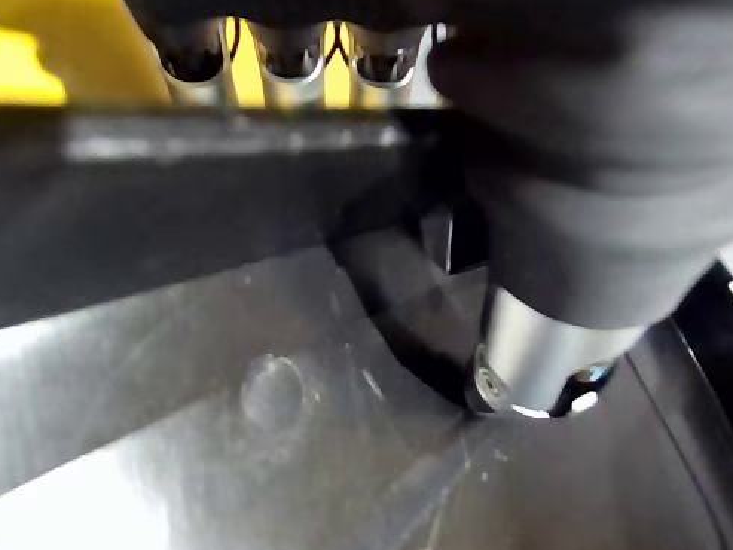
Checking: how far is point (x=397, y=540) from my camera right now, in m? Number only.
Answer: 0.112
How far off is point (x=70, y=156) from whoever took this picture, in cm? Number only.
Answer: 6.0
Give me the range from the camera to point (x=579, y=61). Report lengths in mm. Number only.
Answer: 56
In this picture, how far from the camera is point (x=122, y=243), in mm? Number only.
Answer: 91
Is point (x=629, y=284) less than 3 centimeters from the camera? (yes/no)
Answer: no
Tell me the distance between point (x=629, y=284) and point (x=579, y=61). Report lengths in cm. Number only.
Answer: 3.7
